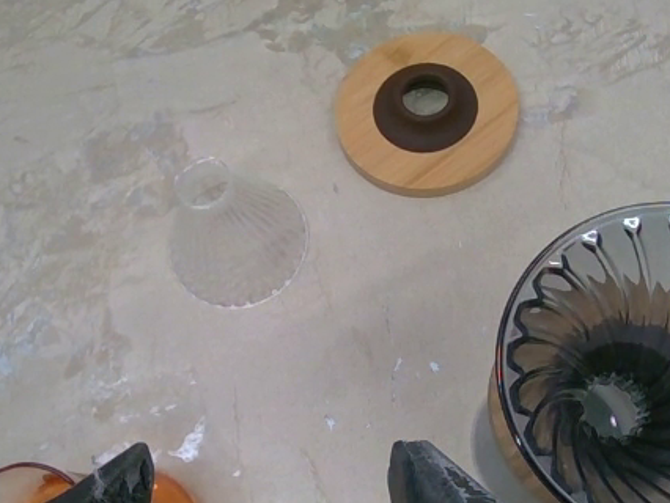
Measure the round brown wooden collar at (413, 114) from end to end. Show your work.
Real size ≈ 11.9 cm
Opposite edges: (335, 114), (518, 114)
Apparent size = 518 - 335 = 183 px
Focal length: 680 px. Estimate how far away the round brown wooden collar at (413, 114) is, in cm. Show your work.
Distance from the camera = focal length × real size / apparent size = 680 × 11.9 / 183 = 44.2 cm
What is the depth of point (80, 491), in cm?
11.3
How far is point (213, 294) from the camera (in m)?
0.44
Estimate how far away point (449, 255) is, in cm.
42.9
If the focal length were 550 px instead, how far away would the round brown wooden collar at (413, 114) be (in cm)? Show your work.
Distance from the camera = focal length × real size / apparent size = 550 × 11.9 / 183 = 35.8 cm
